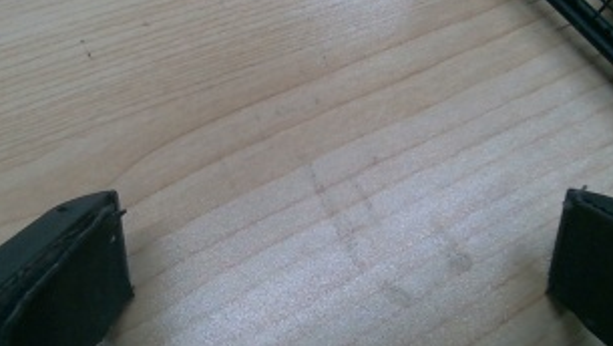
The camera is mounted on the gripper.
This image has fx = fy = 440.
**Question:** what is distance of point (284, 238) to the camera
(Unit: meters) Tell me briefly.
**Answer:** The distance from the camera to point (284, 238) is 0.100m.

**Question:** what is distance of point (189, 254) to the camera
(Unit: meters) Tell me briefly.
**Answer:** The distance from the camera to point (189, 254) is 0.097m.

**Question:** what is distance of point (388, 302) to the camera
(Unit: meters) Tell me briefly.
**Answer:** The distance from the camera to point (388, 302) is 0.094m.

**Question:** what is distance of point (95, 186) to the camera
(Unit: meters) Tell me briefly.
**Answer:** The distance from the camera to point (95, 186) is 0.104m.

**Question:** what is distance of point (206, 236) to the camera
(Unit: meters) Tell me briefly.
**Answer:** The distance from the camera to point (206, 236) is 0.099m.

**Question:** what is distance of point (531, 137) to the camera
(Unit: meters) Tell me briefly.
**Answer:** The distance from the camera to point (531, 137) is 0.115m.

